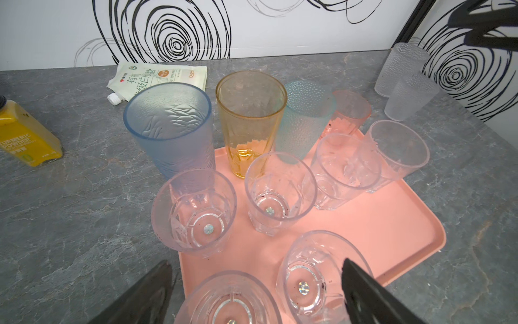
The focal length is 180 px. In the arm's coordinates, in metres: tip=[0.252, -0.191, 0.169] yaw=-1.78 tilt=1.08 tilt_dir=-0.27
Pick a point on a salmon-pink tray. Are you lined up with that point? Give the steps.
Salmon-pink tray: at (387, 222)
Where the gripper would land if it went straight down: (245, 282)
Gap right in the picture ≈ 0.231 m
Gap up in the picture ≈ 0.082 m
Picture right, in the arm's axes = (cos(yaw), sin(yaw)) = (cos(-1.78), sin(-1.78)) = (-0.208, -0.978)
Picture up, in the arm's axes = (-sin(yaw), cos(yaw)) = (0.978, -0.208)
Move = gap right · picture right + gap up · picture up = 0.231 · (-0.208, -0.978) + 0.082 · (0.978, -0.208) = (0.032, -0.243) m
New position = tip + move = (0.252, -0.191) + (0.032, -0.243) = (0.284, -0.434) m
Distance to move = √(0.032² + (-0.243)²) = 0.245 m
Lined up (within 0.02 m)? 0.245 ≥ 0.02, so no
